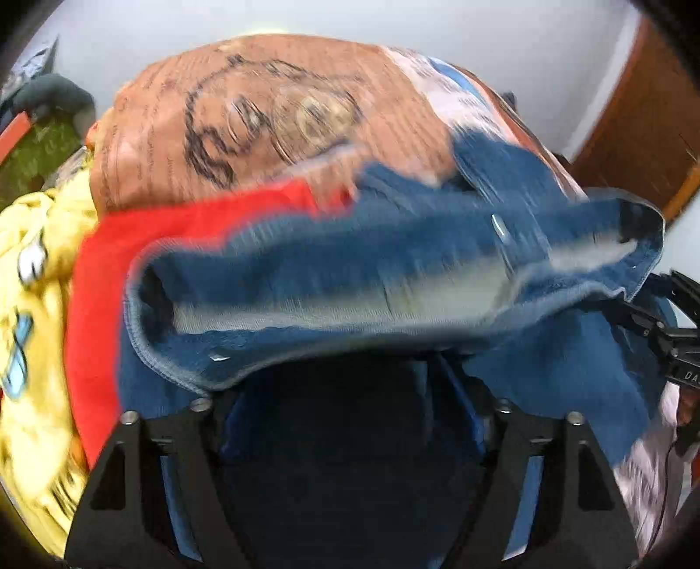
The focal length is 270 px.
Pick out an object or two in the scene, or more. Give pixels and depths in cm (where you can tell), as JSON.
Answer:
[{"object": "wooden door", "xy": [648, 127]}, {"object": "red garment", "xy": [131, 263], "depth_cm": 13.2}, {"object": "yellow printed garment", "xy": [31, 272]}, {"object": "orange printed cover", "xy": [263, 110], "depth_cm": 23.1}]

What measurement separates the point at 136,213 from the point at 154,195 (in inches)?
1.00

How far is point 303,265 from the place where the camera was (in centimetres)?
11.3

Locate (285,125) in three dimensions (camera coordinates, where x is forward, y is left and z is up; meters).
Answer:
(0.248, 0.070, 0.169)

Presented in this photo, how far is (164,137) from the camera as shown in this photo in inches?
7.12

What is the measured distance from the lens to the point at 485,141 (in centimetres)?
16.8

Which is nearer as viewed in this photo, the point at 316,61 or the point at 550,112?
the point at 316,61

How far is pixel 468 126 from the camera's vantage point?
0.799 feet

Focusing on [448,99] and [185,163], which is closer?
[185,163]

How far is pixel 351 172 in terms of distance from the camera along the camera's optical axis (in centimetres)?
24.4

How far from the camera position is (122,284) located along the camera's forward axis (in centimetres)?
13.0

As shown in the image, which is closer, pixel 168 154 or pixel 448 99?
pixel 168 154

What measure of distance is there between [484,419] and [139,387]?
15.4cm

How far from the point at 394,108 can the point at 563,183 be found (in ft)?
0.992

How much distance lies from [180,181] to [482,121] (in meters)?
0.338

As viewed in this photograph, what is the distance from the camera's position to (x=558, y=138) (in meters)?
1.297

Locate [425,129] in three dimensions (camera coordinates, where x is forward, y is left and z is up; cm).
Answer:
(24.8, -8.1, 16.5)

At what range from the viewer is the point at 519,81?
933 mm
